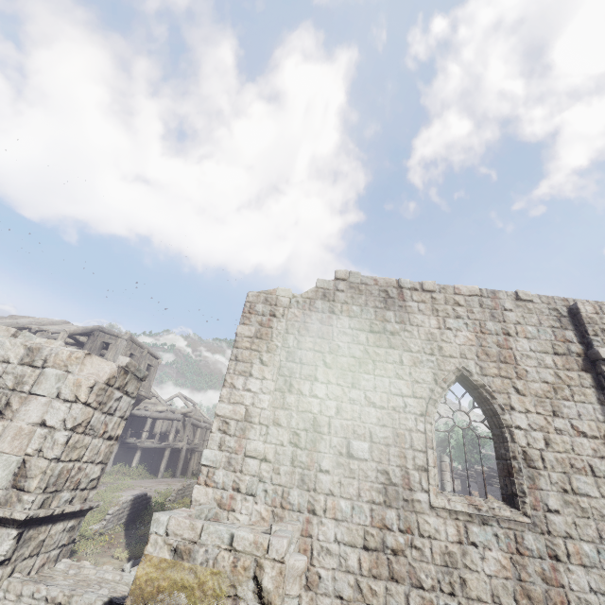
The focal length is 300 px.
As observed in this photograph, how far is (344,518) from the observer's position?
6.61 m

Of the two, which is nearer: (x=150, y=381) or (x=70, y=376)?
(x=70, y=376)

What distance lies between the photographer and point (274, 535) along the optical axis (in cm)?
453

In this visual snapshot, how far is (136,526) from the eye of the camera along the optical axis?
12328mm

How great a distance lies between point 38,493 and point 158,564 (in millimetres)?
4291

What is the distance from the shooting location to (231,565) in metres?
4.21

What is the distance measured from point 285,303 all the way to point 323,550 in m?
5.84

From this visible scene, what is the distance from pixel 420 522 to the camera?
6570mm

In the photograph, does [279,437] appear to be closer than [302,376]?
Yes

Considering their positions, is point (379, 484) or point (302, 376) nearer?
point (379, 484)

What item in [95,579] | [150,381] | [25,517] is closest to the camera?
[25,517]

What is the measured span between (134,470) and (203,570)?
2449cm

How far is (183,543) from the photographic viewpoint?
438cm

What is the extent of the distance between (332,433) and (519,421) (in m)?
4.65

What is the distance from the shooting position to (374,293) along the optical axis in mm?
9484

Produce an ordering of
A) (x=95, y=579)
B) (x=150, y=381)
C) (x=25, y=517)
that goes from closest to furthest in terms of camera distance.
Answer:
(x=25, y=517) < (x=95, y=579) < (x=150, y=381)

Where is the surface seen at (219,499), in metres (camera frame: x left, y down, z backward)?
(1.79, 4.27, -6.56)

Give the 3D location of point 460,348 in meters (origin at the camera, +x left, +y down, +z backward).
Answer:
(-4.44, 1.28, -8.48)

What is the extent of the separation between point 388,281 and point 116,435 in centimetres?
961

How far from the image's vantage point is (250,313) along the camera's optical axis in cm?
877

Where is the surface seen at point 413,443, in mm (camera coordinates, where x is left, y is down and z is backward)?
(-2697, 3431, -7344)

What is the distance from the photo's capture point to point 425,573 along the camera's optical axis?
20.1 feet

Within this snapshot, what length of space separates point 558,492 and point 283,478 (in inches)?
242
